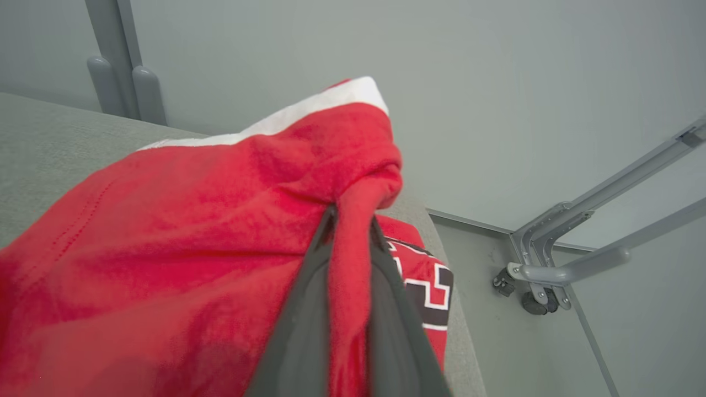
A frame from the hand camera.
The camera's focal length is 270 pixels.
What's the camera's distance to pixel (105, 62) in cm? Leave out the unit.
42.8
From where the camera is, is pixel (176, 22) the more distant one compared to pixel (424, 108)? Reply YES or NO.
NO
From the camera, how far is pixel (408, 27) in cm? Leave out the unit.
42.3
